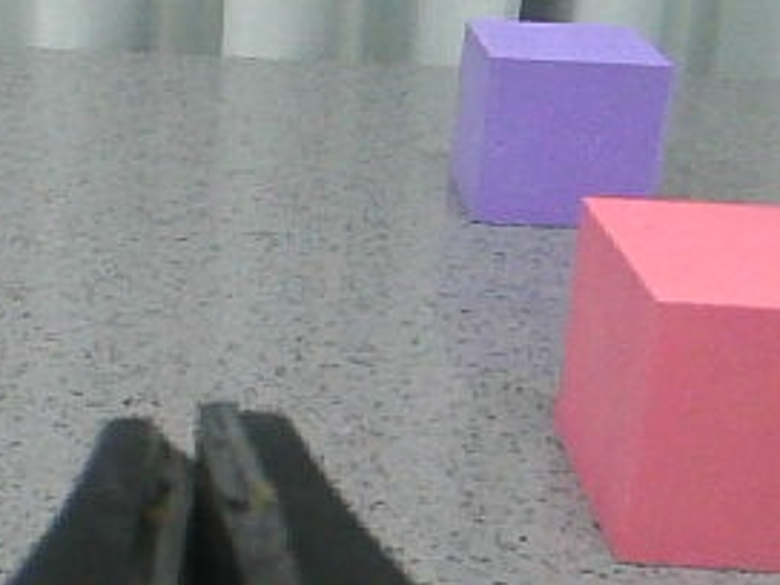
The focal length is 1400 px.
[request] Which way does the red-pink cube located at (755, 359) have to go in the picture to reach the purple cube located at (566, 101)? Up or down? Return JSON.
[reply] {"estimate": "up"}
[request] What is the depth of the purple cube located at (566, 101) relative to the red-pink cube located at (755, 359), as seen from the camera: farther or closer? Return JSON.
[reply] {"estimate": "farther"}
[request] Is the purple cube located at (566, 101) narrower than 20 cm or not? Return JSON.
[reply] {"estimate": true}
